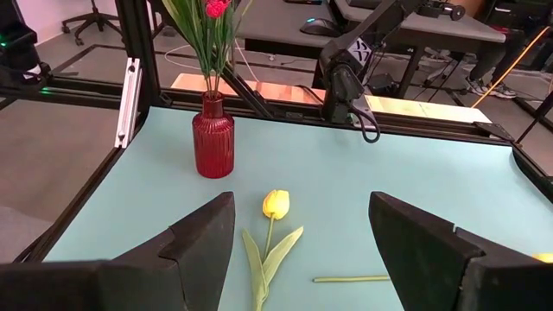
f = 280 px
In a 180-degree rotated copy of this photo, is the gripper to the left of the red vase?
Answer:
Yes.
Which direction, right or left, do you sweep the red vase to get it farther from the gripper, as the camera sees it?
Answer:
Left.
